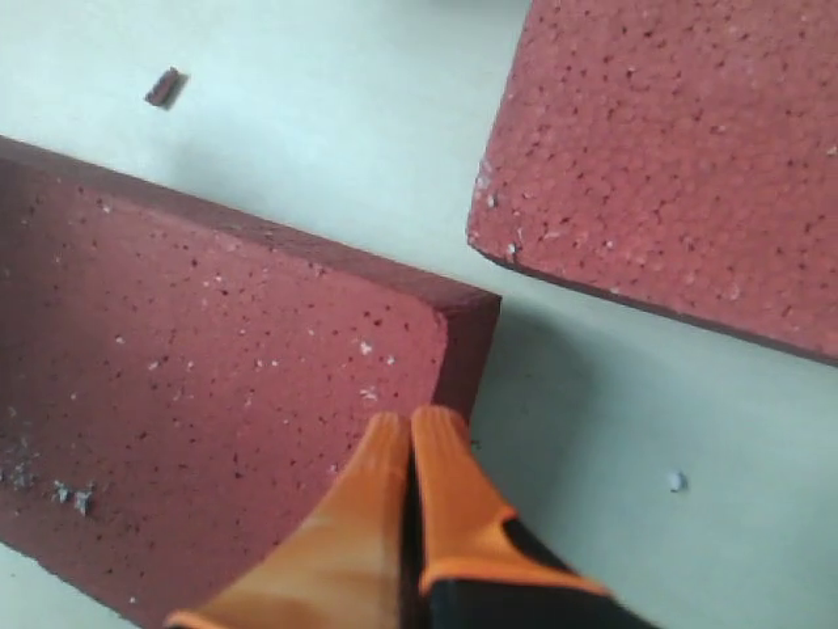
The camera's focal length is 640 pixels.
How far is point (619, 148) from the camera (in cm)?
15.9
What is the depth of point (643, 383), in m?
0.201
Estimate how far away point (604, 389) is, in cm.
20.4
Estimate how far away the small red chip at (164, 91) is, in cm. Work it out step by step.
True span ≈ 1.6 cm
Edge pixels: (156, 105), (178, 71)
Span in the image = sqrt((178 - 156)^2 + (105 - 71)^2) = 40 px
Depth = focal length * true span / span in the image = 640 * 1.6 / 40 = 25.6 cm
